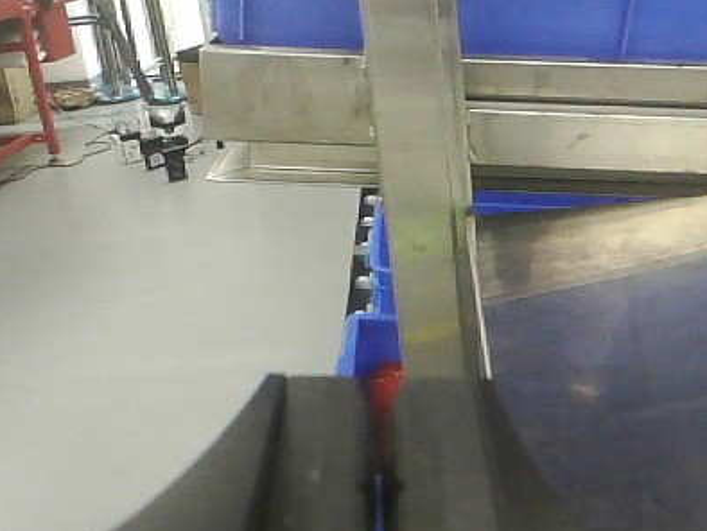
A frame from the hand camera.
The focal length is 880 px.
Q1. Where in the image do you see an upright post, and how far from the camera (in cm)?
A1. (415, 110), 59.0 centimeters

